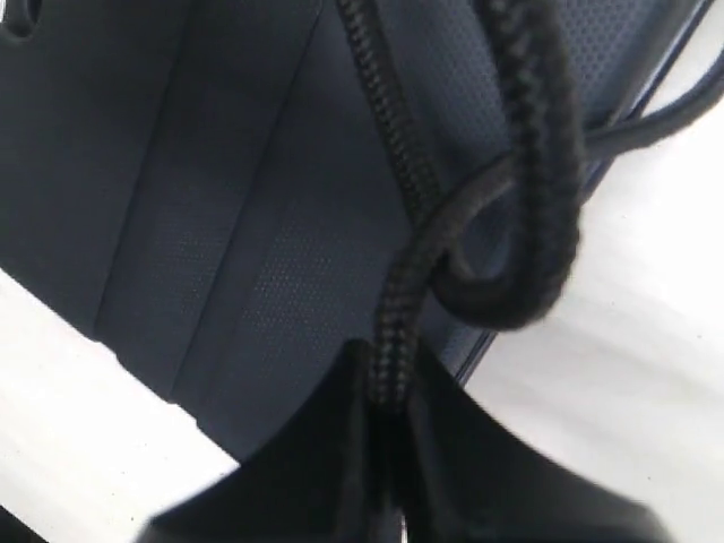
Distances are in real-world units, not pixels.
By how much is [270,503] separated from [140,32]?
16.4 cm

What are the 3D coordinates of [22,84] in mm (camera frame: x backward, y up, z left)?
(-204, 60, 123)

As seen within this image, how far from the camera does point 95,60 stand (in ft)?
0.620

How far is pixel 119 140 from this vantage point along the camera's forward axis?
19.0 centimetres

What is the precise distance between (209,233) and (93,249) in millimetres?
52

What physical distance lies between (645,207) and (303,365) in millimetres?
119

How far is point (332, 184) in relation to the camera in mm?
161

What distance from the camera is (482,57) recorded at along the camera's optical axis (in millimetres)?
137

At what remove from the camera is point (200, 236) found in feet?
0.601

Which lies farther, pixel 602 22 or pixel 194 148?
pixel 194 148

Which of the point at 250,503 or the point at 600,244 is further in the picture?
the point at 600,244

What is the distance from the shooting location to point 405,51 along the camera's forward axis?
14.4 centimetres

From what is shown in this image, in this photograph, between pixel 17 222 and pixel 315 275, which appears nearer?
pixel 315 275

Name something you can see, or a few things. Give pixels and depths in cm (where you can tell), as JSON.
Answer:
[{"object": "cord", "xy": [395, 294]}, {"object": "case", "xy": [227, 204], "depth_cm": 17.7}]

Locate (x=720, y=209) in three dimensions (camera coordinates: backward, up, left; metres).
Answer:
(-0.169, 0.012, -0.108)

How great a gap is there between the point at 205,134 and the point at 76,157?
0.189ft

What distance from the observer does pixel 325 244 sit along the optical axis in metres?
0.166

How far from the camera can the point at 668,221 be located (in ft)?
0.575
